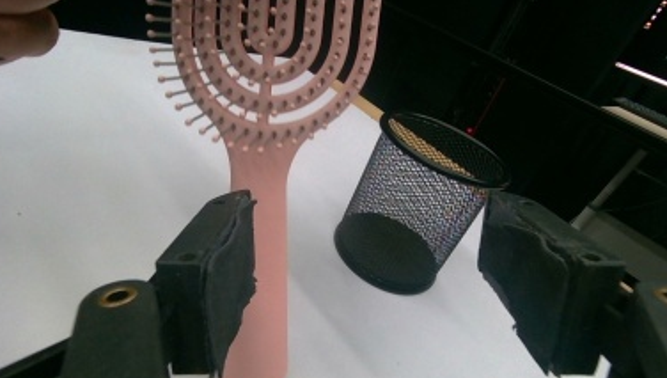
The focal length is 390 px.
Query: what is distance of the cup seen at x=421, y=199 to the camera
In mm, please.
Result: ~228 mm
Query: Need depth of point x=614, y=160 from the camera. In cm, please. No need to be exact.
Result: ~135 cm
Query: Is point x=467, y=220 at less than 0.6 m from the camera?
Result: Yes
